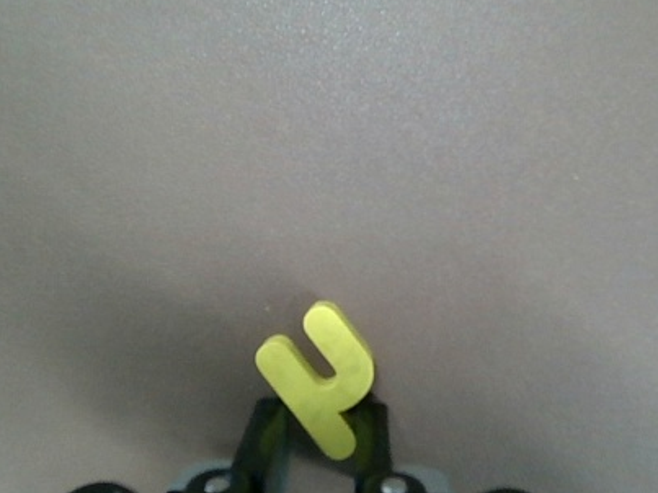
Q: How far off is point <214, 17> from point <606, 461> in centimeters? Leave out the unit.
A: 14.8
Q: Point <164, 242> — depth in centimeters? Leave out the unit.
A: 16.2
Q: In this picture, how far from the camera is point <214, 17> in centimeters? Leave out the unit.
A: 15.7
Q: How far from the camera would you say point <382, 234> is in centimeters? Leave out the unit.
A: 15.7
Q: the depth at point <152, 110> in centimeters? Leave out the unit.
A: 16.0
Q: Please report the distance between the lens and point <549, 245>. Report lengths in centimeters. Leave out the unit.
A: 15.4
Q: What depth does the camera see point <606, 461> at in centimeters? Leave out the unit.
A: 15.7
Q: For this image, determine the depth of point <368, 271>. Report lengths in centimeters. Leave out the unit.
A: 15.8
